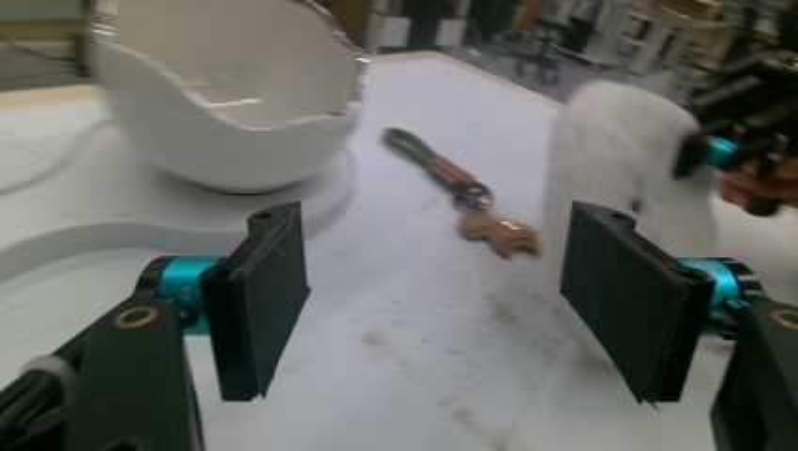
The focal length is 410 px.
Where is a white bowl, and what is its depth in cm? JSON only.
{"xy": [230, 76], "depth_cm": 27.5}
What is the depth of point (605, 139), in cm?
20.5
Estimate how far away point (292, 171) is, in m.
0.221
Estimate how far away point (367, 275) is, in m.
0.227
